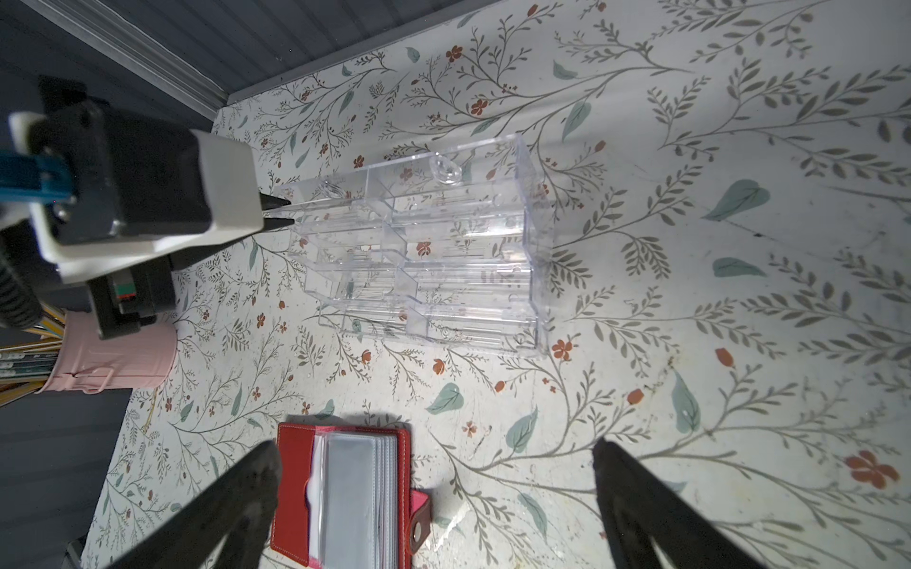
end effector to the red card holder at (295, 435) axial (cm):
15.0
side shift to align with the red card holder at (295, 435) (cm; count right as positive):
-14.4
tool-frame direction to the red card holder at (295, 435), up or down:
down
